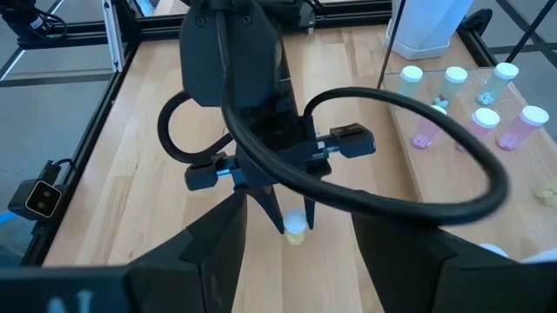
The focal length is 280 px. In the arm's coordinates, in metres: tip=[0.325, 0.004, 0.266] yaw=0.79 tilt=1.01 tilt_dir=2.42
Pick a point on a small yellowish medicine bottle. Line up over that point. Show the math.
Small yellowish medicine bottle: at (294, 220)
Where the gripper would land: (308, 307)
Error right in the image ≈ -0.010 m
Error up in the image ≈ 0.071 m
Image right, in the arm's axes = (cos(yaw), sin(yaw)) = (cos(0.79), sin(0.79)) = (0.704, 0.710)
Image up, in the arm's axes = (-sin(yaw), cos(yaw)) = (-0.710, 0.704)
Move = error right * image right + error up * image up = -0.010 * (0.704, 0.710) + 0.071 * (-0.710, 0.704) = (-0.057, 0.043) m
Target = tip + move = (0.325, 0.004) + (-0.057, 0.043) = (0.268, 0.047) m
Distance to move = sqrt((-0.057)^2 + 0.043^2) = 0.071 m
Lined up to begin with (within 0.02 m)? 0.071 >= 0.02, so no
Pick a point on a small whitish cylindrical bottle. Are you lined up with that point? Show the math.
Small whitish cylindrical bottle: at (506, 72)
Where the gripper would land: (308, 307)
Error right in the image ≈ 0.283 m
Error up in the image ≈ 0.262 m
Image right, in the arm's axes = (cos(yaw), sin(yaw)) = (cos(0.79), sin(0.79)) = (0.704, 0.710)
Image up, in the arm's axes = (-sin(yaw), cos(yaw)) = (-0.710, 0.704)
Move = error right * image right + error up * image up = 0.283 * (0.704, 0.710) + 0.262 * (-0.710, 0.704) = (0.013, 0.385) m
Target = tip + move = (0.325, 0.004) + (0.013, 0.385) = (0.338, 0.389) m
Distance to move = sqrt(0.013^2 + 0.385^2) = 0.385 m
Lined up (within 0.02 m)? 0.385 >= 0.02, so no
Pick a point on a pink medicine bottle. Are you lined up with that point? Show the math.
Pink medicine bottle: at (533, 117)
Where the gripper would land: (308, 307)
Error right in the image ≈ 0.274 m
Error up in the image ≈ 0.179 m
Image right, in the arm's axes = (cos(yaw), sin(yaw)) = (cos(0.79), sin(0.79)) = (0.704, 0.710)
Image up, in the arm's axes = (-sin(yaw), cos(yaw)) = (-0.710, 0.704)
Move = error right * image right + error up * image up = 0.274 * (0.704, 0.710) + 0.179 * (-0.710, 0.704) = (0.066, 0.321) m
Target = tip + move = (0.325, 0.004) + (0.066, 0.321) = (0.391, 0.325) m
Distance to move = sqrt(0.066^2 + 0.321^2) = 0.328 m
Lined up (within 0.02 m)? 0.328 >= 0.02, so no
